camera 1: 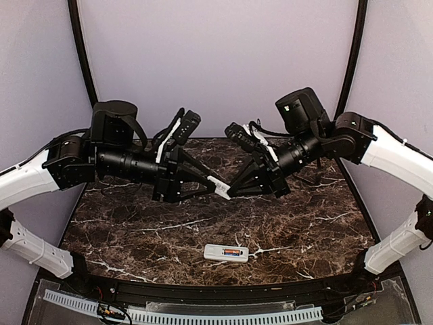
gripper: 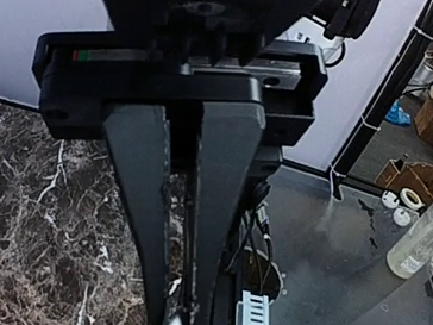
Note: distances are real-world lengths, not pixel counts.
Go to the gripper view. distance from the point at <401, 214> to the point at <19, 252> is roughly 29.1 inches
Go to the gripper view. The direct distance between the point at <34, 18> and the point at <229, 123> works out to 26.3 inches.
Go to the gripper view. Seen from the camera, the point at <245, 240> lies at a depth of 24.0 inches.
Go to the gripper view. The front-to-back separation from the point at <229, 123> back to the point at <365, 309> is 18.9 inches.
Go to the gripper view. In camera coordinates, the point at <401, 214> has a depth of 32.2 inches.
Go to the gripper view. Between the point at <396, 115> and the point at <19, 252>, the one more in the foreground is the point at <19, 252>.
